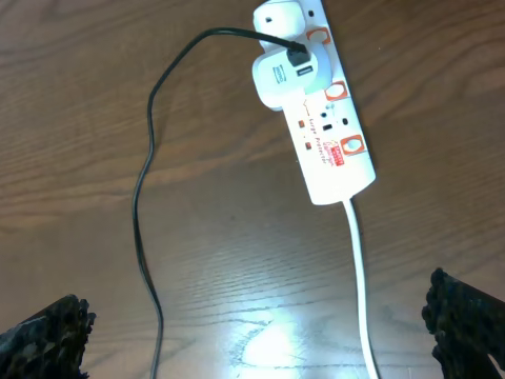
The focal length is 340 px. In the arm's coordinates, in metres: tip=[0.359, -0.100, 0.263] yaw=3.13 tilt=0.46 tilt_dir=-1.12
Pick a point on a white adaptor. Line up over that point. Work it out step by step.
White adaptor: pixel (301, 82)
Going straight down, the gripper lands at: (300, 217)
Gap right in the image: about 0.004 m
Gap up in the image: about 0.124 m
Image right, in the arm's axes = (cos(yaw), sin(yaw)) = (cos(3.13), sin(3.13)) = (-1.000, 0.012)
Image up, in the arm's axes = (-sin(yaw), cos(yaw)) = (-0.012, -1.000)
Move = gap right * image right + gap up * image up = 0.004 * (-1.000, 0.012) + 0.124 * (-0.012, -1.000) = (-0.005, -0.124) m
Goal = tip + move = (0.359, -0.100) + (-0.005, -0.124) = (0.354, -0.224) m
Length of the move = sqrt((-0.005)^2 + (-0.124)^2) = 0.124 m
Already lined up (within 0.02 m)? 0.124 >= 0.02, so no
